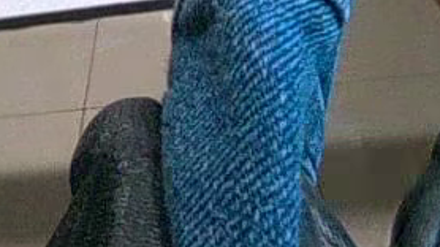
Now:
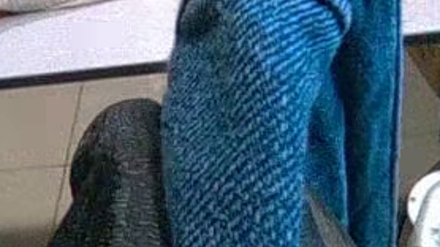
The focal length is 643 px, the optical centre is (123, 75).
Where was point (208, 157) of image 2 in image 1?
on the gripper
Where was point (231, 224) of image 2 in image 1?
on the gripper
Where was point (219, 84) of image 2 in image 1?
on the gripper
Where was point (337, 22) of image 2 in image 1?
on the gripper
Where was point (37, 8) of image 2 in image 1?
out of view
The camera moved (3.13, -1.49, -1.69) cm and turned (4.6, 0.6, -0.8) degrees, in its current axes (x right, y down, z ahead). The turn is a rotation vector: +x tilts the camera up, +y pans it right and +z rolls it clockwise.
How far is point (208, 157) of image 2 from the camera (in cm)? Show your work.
Same point in image 1: it moves with the camera, so can't triangulate
Depth by eye ≈ 6.5 cm
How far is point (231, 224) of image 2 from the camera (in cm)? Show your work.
Same point in image 1: it moves with the camera, so can't triangulate
Depth by eye ≈ 6.1 cm
